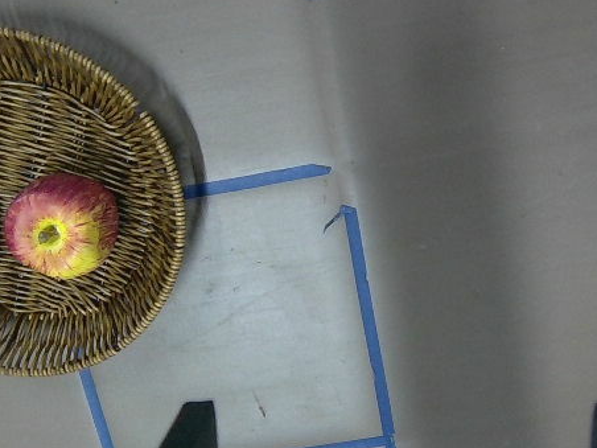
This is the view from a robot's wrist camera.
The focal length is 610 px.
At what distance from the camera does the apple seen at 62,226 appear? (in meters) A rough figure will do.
0.41 meters
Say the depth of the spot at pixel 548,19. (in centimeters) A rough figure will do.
42 centimeters
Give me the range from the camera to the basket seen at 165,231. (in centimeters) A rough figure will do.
45 centimeters
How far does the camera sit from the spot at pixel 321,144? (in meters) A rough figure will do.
0.45 meters
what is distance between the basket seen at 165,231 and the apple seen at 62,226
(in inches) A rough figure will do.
3 inches
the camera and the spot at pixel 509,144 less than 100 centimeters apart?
Yes
